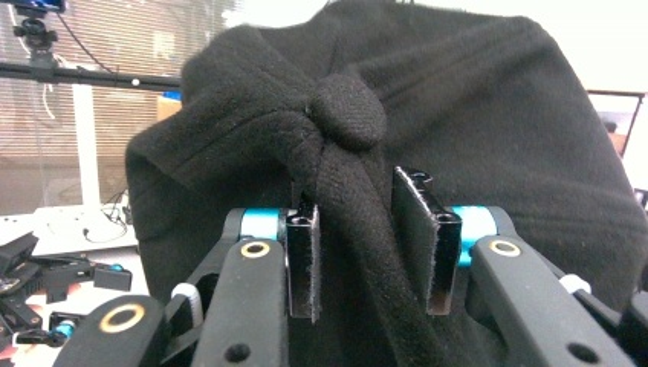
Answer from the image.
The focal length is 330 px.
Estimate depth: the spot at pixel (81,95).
About 1932 millimeters.
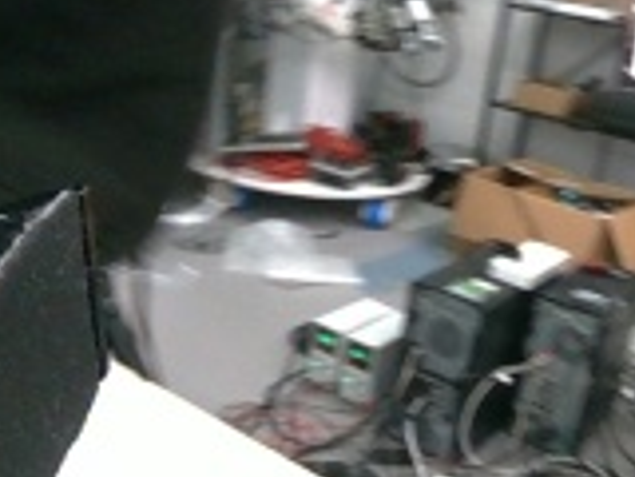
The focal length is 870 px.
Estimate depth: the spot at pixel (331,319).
About 2044 millimeters.
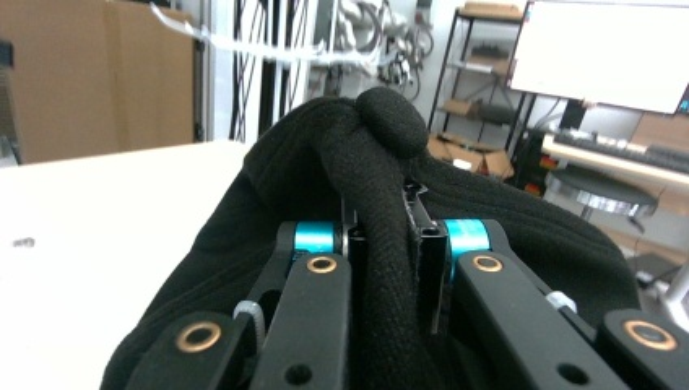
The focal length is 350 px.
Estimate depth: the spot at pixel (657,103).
About 1333 millimeters.
